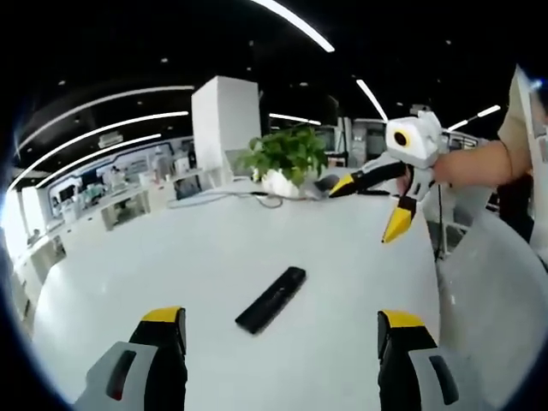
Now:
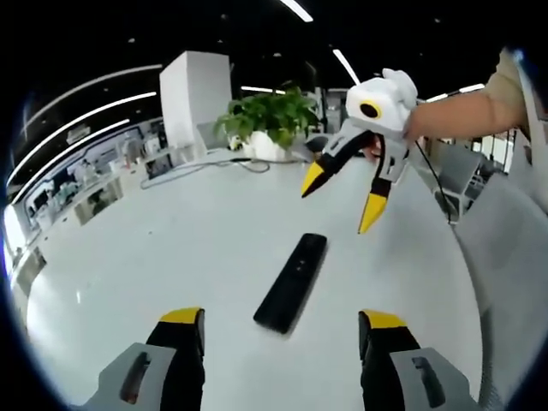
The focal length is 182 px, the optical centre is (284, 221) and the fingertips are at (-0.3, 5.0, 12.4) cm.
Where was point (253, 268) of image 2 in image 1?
[246, 287]
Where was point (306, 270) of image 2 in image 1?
[284, 294]
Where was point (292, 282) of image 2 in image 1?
[270, 301]
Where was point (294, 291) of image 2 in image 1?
[270, 307]
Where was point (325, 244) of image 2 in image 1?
[304, 277]
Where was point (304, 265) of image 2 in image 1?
[283, 290]
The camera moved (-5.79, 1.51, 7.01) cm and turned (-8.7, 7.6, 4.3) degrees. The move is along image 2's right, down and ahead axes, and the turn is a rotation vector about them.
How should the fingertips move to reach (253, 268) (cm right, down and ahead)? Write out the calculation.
Match in image 1: (246, 287)
Lens distortion: small
With the camera's turn undone = (246, 287) rotated by (8.7, -7.6, -4.3) degrees = (226, 262)
Parallax in x = 226 - 253 = -27 px
Pixels from centre = 226 - 284 = -58 px
Depth = (focal length * move right - pixels from centre * move ahead) / parallax = (182 * (-5.79) - (-58) * 7.01) / (-27) = (-1053.78 - (-406.58)) / (-27) = -647.2 / (-27) = 24.0 cm
Right of the camera: about -4.1 cm
Down from the camera: about 6.5 cm
Offset = (right, down, depth) - fingertips = (-4.1, 6.5, 24.0) - (-0.3, 5.0, 12.4) = (-3.8, 1.5, 11.6) cm
Between the fingers? no
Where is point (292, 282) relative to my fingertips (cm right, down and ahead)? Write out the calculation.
Match in image 1: (270, 301)
Lens distortion: small
With the camera's turn undone = (270, 301) rotated by (8.7, -7.6, -4.3) degrees = (252, 273)
Parallax in x = 252 - 292 = -40 px
Pixels from centre = 252 - 284 = -32 px
Depth = (focal length * move right - pixels from centre * move ahead) / parallax = (182 * (-5.79) - (-32) * 7.01) / (-40) = (-1053.78 - (-224.32)) / (-40) = -829.46 / (-40) = 20.7 cm
Right of the camera: about 1.0 cm
Down from the camera: about 7.2 cm
Offset = (right, down, depth) - fingertips = (1.0, 7.2, 20.7) - (-0.3, 5.0, 12.4) = (1.3, 2.2, 8.3) cm
Between the fingers? no
